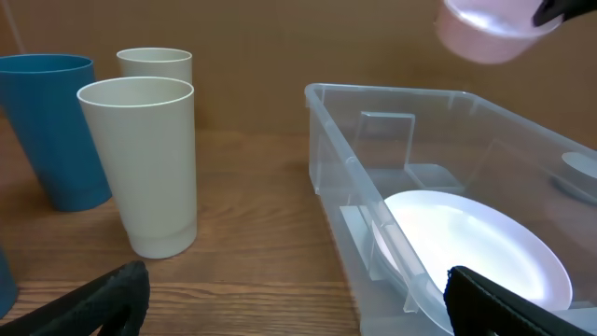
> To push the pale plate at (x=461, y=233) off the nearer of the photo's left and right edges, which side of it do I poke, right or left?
Left
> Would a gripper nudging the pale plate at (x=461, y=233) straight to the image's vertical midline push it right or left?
Left
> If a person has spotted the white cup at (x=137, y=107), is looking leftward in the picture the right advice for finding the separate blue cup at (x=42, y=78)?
Yes
